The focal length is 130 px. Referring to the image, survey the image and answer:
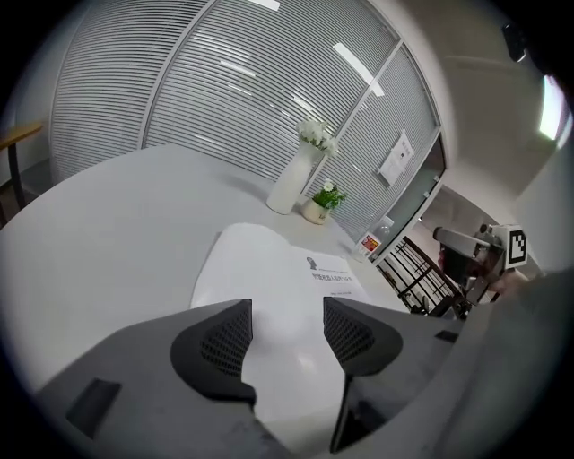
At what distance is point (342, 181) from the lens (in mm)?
1039

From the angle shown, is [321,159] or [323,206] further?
[321,159]

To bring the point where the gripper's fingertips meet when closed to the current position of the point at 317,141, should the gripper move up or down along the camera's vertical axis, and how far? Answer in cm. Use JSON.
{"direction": "up", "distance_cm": 30.6}

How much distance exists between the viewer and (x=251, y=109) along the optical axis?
587 mm

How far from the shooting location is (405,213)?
187.3 centimetres

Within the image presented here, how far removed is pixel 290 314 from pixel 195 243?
0.183 meters

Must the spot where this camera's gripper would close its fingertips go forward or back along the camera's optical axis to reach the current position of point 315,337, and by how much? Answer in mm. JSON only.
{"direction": "forward", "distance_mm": 46}

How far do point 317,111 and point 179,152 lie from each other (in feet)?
2.643

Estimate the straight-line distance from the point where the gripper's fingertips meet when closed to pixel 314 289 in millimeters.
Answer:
135

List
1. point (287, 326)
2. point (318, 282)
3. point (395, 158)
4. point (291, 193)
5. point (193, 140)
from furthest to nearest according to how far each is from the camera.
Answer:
point (395, 158), point (193, 140), point (291, 193), point (318, 282), point (287, 326)

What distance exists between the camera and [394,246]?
1983mm

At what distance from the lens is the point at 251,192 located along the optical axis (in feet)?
1.648

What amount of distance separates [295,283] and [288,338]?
0.302 feet

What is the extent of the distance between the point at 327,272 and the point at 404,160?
1559 mm

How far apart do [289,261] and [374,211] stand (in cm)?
150.3

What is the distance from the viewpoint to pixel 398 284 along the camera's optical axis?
2214 millimetres

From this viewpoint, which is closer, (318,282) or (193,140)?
(318,282)

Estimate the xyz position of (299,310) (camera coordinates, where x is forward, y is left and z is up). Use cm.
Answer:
(18.5, -1.7, -12.0)

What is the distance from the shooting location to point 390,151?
957 millimetres

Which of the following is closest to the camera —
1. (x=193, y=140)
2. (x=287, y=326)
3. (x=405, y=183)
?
(x=287, y=326)

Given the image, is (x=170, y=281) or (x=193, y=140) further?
(x=193, y=140)

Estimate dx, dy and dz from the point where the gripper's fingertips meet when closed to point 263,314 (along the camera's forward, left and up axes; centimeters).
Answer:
(4.8, 4.0, -5.6)

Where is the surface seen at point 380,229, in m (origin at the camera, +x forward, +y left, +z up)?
(0.425, -0.329, 0.002)

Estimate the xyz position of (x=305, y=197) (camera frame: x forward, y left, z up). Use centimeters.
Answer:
(95.3, -12.7, 23.6)

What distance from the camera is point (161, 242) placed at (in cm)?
15.7

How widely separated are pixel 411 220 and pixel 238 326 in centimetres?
274.9

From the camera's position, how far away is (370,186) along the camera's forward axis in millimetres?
1154
